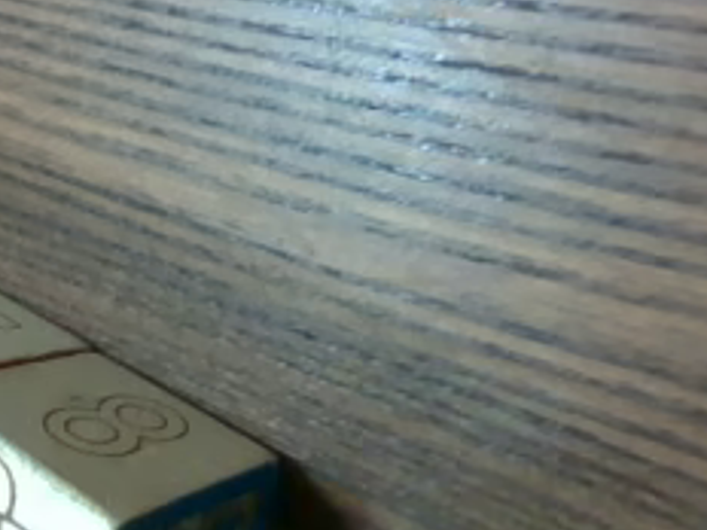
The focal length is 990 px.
Would you say the surface at (678, 513) sits under 70 millimeters away from the camera? Yes or no?
Answer:
No
Would you say the surface at (86, 108) sits under 90 millimeters away from the camera? Yes or no?
Answer:
No
Would you say the surface at (117, 421) sits under 200 millimeters away from the camera? Yes or no?
Answer:
Yes
Would you say the surface at (675, 86) sits under 200 millimeters away from the camera? Yes or no?
Answer:
Yes
